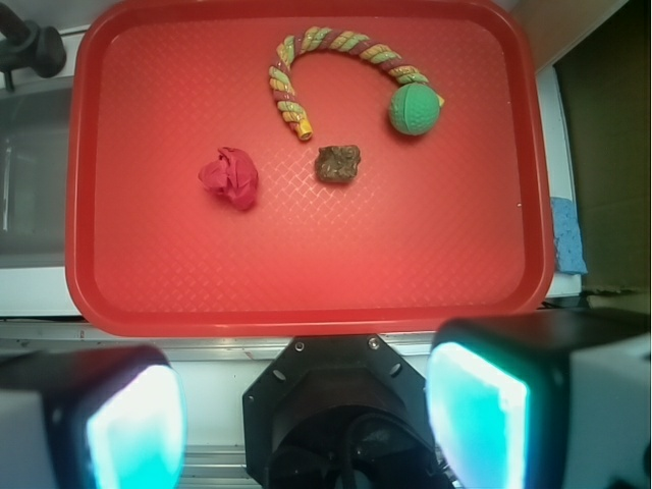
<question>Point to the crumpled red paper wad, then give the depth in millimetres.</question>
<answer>(229, 178), 256 millimetres</answer>
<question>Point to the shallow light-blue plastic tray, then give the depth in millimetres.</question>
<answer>no shallow light-blue plastic tray in view</answer>
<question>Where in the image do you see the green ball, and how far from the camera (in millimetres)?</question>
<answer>(413, 108), 263 millimetres</answer>
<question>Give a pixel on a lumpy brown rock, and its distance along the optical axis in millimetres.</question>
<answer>(336, 164), 272 millimetres</answer>
